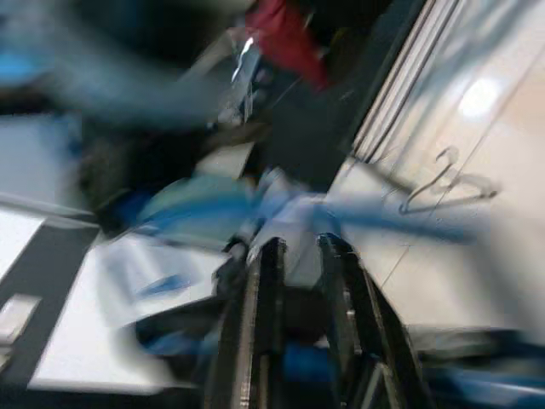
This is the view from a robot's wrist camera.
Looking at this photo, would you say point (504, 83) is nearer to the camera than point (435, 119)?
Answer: yes
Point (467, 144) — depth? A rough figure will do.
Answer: 98 centimeters
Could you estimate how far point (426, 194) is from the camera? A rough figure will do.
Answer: 104 centimeters
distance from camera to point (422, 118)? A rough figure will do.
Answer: 116 centimeters
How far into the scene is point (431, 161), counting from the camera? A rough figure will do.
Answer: 107 centimeters
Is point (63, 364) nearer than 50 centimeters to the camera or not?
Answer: no
